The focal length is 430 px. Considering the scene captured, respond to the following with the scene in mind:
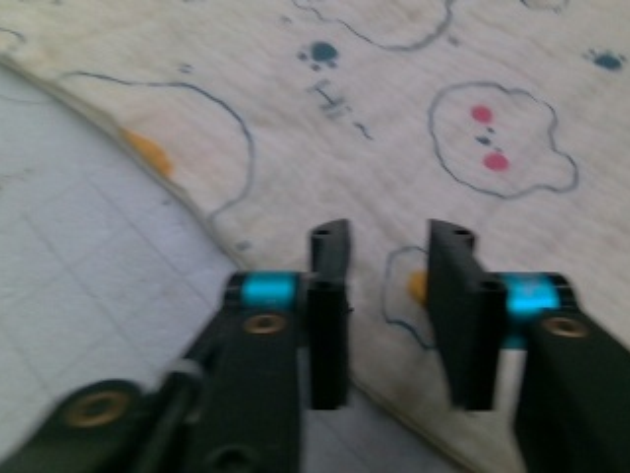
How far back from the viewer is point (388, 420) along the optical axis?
4.04 inches

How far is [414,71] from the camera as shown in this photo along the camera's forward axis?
16.8cm

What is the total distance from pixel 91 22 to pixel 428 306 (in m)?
0.17

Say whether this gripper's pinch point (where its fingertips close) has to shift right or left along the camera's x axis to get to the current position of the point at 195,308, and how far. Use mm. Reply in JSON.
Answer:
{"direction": "left", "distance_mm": 50}

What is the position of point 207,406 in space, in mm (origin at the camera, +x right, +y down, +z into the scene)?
(-13, 21, 54)

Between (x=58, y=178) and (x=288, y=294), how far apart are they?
101 millimetres

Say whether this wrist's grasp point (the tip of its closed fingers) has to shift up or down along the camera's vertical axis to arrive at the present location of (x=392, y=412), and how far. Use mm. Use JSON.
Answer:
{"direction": "down", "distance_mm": 36}

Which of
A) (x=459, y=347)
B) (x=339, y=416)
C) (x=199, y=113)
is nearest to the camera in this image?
(x=459, y=347)

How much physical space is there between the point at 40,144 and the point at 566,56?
0.675 feet

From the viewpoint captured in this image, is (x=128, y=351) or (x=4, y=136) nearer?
(x=128, y=351)

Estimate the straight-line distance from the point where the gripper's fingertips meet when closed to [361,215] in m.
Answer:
0.03

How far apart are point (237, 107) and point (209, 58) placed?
0.098 feet

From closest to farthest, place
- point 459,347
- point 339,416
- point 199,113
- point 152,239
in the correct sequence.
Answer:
1. point 459,347
2. point 339,416
3. point 152,239
4. point 199,113

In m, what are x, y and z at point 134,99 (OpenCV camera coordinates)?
(-0.064, -0.049, 0.157)

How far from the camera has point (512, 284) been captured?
75 mm

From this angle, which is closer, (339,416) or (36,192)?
(339,416)

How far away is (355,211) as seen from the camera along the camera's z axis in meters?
0.13

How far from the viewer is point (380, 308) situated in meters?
0.12

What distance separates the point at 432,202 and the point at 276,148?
0.06m

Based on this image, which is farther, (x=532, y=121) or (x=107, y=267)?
(x=532, y=121)

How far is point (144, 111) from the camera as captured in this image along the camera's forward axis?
0.15 m

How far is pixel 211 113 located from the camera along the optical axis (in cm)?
15.4

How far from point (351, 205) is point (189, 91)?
0.08 m

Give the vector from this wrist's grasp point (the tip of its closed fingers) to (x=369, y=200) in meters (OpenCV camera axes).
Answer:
(-0.001, -0.019, 0.023)

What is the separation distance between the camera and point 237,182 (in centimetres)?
13.9

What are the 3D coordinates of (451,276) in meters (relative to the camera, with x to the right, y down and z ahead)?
(0.027, 0.008, 0.082)

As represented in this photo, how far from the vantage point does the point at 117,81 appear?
0.16 metres
